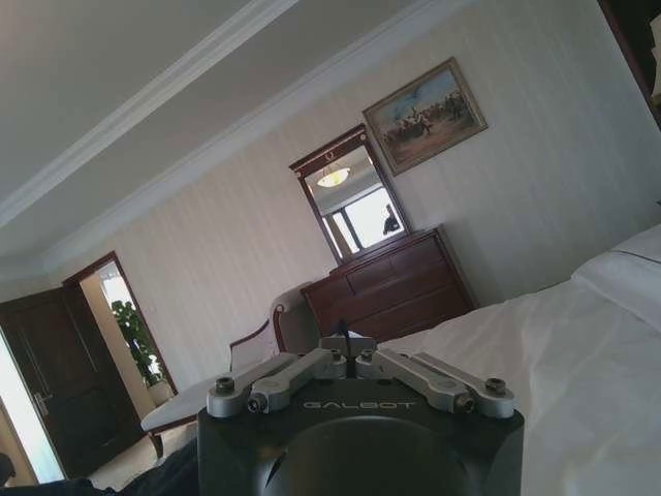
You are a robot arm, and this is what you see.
Input: Point (83, 255) or point (426, 168), which one's closer?
Output: Point (426, 168)
Input: Point (631, 475) or point (155, 110), which one's closer?
Output: Point (631, 475)
Input: What distance is there between point (155, 110) and point (631, 475) (m)?
Output: 3.14 meters
Input: Tell me the distance from the camera to point (443, 194). (Unit: m)
Output: 3.26 meters
Input: Report the depth value at point (359, 43). (Unit: m)
Output: 3.27 meters
Input: What's the distance between point (500, 47) and point (83, 255) (m)?
Output: 4.69 meters
Input: Is point (500, 47) nearer than 1.4 meters to the camera or not?
Output: No
Input: how far between point (443, 194) and point (359, 43)
(Unit: m)
Output: 1.40 meters
